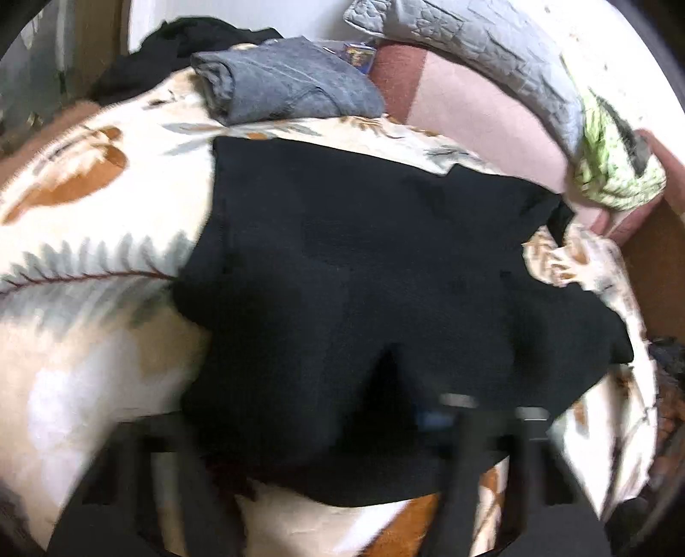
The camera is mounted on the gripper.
Measured from the camera, the black pants at (364, 266) is 5.8 in away.
From where the picture was taken, the surface at (469, 375) is about 4.7 in away.
The Euclidean distance from the surface at (271, 133) to the black pants at (364, 266) measures 6.7 in.
The camera is separated from the surface at (168, 301) by 4.5 in.
The distance of the surface at (462, 249) from the surface at (317, 212) is about 4.4 in.
